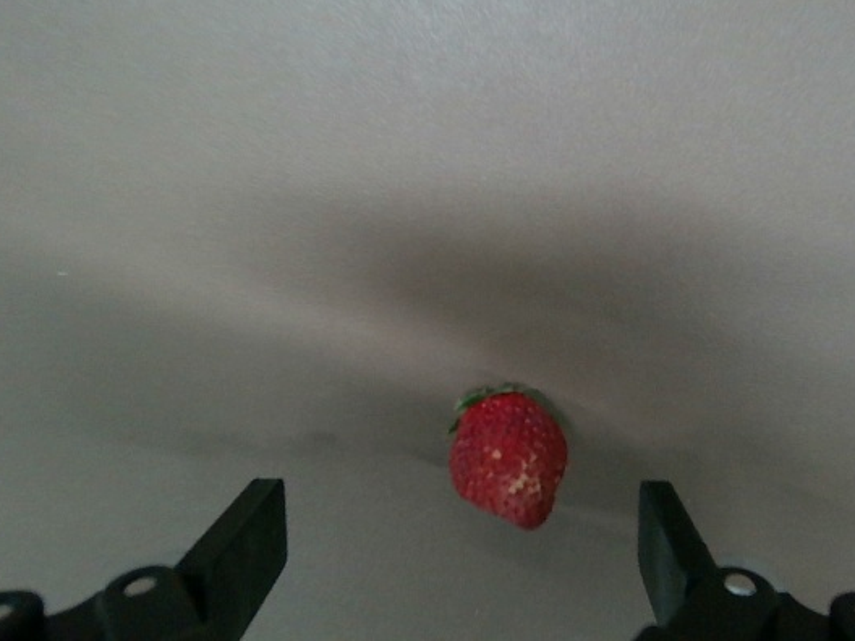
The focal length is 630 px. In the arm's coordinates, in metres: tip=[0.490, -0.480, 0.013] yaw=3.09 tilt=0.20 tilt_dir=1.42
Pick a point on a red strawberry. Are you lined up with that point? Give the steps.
Red strawberry: at (509, 450)
Spot straight below the gripper: (462, 496)
Error right in the picture: about 0.012 m
Error up in the picture: about 0.018 m
Picture right, in the arm's axes = (cos(yaw), sin(yaw)) = (cos(3.09), sin(3.09)) = (-0.999, 0.052)
Picture up, in the arm's axes = (-sin(yaw), cos(yaw)) = (-0.052, -0.999)
Move = error right * picture right + error up * picture up = 0.012 * (-0.999, 0.052) + 0.018 * (-0.052, -0.999) = (-0.013, -0.017) m
Goal = tip + move = (0.490, -0.480) + (-0.013, -0.017) = (0.477, -0.497) m
Length of the move = sqrt((-0.013)^2 + (-0.017)^2) = 0.021 m
Lined up (within 0.02 m)? 0.021 >= 0.02, so no
